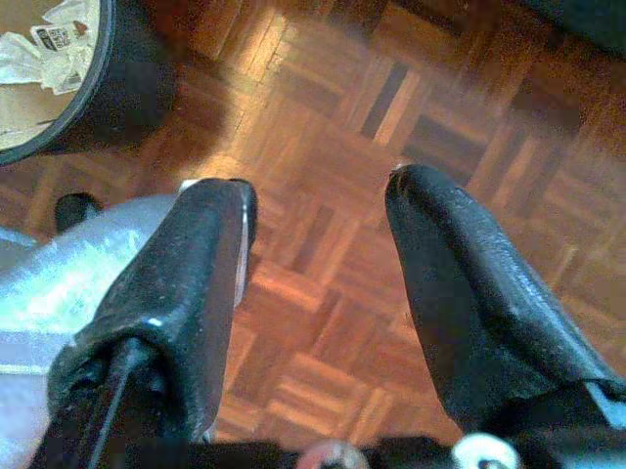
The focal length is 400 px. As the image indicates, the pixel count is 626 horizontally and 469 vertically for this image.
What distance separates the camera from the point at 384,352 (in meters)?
0.716

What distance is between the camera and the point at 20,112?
18.56 inches

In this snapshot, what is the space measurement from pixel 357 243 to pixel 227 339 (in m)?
0.607

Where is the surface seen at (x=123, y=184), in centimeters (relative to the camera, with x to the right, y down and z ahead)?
(-30.4, -7.5, 64.2)

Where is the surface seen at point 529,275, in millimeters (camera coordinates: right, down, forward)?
(34, 7, 60)

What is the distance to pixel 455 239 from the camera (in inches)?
2.58

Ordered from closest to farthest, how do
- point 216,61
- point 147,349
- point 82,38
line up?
point 147,349
point 82,38
point 216,61

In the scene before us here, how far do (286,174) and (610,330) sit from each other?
670 mm

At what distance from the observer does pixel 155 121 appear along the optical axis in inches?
22.49

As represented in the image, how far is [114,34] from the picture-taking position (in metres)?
0.345

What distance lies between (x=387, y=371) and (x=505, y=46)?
59.1 centimetres

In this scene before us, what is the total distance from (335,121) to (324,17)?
6.31 inches

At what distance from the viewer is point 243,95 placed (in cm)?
62.7

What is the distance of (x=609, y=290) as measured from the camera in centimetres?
71.8

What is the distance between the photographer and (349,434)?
751 mm

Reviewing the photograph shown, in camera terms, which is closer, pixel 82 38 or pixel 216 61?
pixel 82 38

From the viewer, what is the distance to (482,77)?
63.7 cm

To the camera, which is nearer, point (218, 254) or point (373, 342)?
point (218, 254)

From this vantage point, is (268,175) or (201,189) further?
(268,175)

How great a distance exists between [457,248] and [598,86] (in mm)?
773

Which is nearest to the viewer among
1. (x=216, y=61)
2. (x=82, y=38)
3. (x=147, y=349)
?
(x=147, y=349)

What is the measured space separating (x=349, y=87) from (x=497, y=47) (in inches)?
9.69

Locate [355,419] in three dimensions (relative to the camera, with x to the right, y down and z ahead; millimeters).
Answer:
(86, 359, 744)
